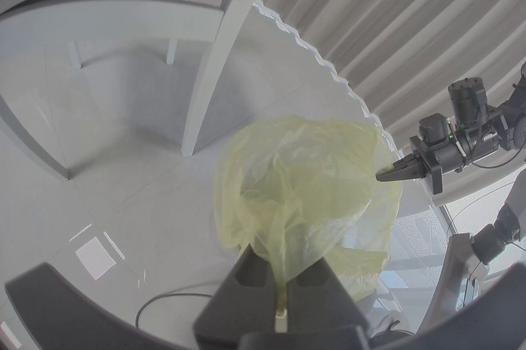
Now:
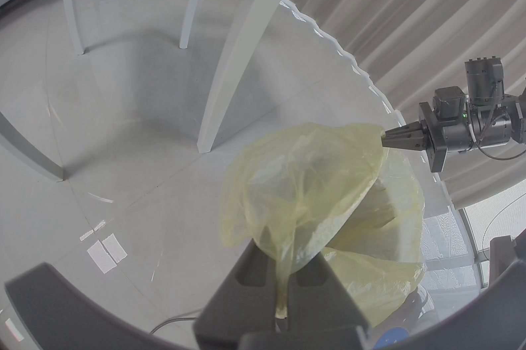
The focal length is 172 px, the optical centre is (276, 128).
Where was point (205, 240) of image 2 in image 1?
[187, 229]
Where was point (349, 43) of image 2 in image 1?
[329, 52]
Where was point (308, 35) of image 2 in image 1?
[288, 46]
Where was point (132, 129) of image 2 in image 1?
[126, 136]
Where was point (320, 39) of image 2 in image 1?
[300, 49]
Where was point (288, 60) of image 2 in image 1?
[267, 71]
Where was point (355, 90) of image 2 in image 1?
[332, 97]
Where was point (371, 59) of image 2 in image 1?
[351, 67]
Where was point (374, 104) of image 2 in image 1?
[351, 109]
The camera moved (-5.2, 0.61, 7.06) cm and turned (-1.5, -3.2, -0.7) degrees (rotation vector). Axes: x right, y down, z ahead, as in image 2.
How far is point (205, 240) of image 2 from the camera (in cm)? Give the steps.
In image 1: (187, 229)
Lens distortion: too large to triangulate
Depth by eye ≈ 28.4 cm
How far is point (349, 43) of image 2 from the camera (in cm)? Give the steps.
In image 1: (329, 52)
Lens distortion: too large to triangulate
Depth by eye ≈ 111.3 cm
